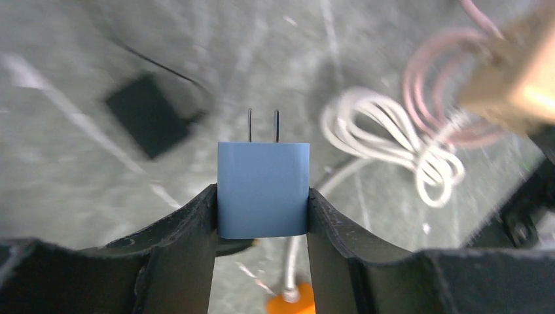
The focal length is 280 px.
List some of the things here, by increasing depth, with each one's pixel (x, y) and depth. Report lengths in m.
- black plastic object: [140, 106], 0.172 m
- white coiled cord: [436, 170], 0.285 m

